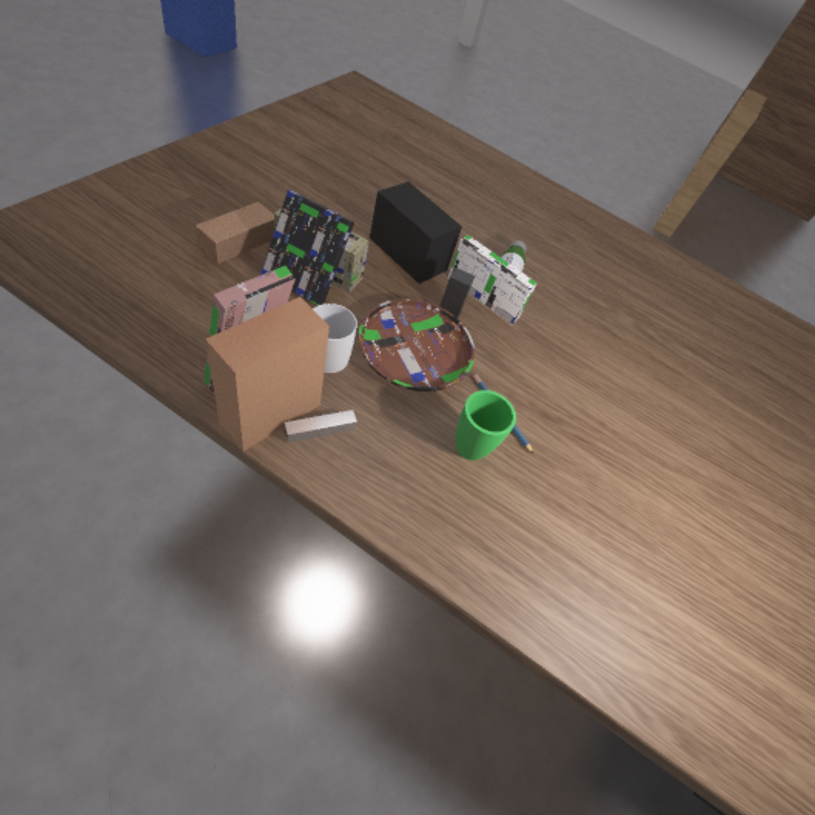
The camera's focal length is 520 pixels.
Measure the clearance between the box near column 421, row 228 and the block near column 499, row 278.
1.1 cm
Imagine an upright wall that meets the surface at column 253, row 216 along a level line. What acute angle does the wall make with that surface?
89°
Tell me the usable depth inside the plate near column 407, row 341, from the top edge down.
1.9 cm
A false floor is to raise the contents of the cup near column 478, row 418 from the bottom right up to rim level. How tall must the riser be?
7.6 cm
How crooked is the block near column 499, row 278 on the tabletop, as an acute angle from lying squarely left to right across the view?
40°
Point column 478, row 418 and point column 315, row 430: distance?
20.6 cm
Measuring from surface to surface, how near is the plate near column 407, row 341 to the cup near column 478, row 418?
5.6 cm
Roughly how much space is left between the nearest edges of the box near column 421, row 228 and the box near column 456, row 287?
5.4 cm
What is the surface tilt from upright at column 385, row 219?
0°
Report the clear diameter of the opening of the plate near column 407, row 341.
16.0 cm
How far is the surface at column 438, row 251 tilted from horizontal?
90°
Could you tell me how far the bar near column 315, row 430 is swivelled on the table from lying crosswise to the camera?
20°
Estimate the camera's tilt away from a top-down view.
36°
